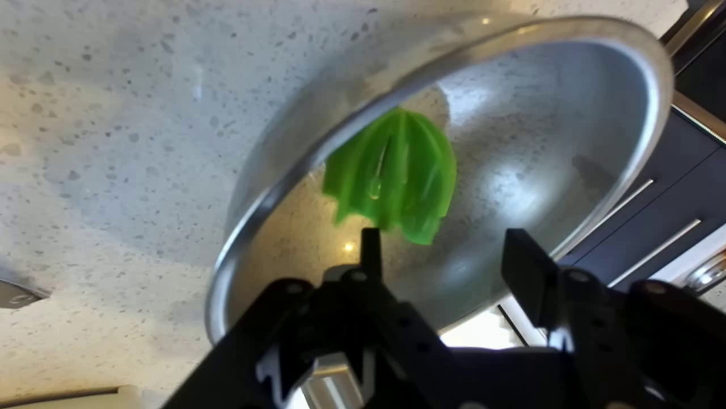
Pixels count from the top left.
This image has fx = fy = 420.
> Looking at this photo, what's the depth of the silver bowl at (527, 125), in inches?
8.3 in
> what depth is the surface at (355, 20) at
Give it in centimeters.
16.0 cm
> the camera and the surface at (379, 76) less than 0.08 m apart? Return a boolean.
false
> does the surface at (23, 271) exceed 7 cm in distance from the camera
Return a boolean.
true
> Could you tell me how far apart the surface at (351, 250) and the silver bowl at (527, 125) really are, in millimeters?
114 mm
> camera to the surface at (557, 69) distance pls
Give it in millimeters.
179 mm
